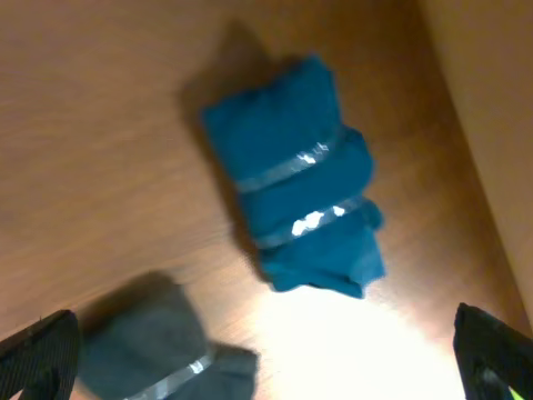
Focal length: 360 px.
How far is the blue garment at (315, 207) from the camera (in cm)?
34.2
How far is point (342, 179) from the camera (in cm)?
33.7
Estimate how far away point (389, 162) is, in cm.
42.1
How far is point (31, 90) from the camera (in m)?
0.312
